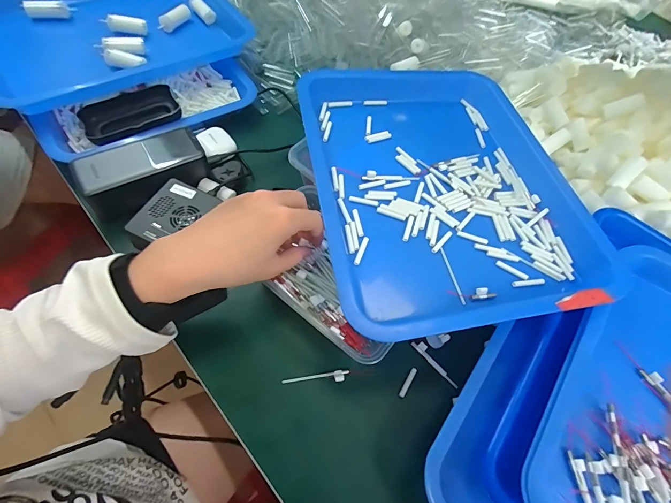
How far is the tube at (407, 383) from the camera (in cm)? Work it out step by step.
Edge pixels: (415, 367), (400, 398)
Actual size ≈ 3.3 cm
Size in pixels = √((415 − 400)² + (398 − 367)²) = 34 px
Focal length ≈ 350 px
Depth = focal length × actual size / size in pixels = 350 × 3.3 / 34 = 34.0 cm
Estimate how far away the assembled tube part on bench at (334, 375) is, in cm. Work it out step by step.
Edge pixels: (281, 381), (347, 375)
Actual size ≈ 6.3 cm
Size in pixels = √((347 − 281)² + (381 − 375)²) = 66 px
Depth = focal length × actual size / size in pixels = 350 × 6.3 / 66 = 33.4 cm
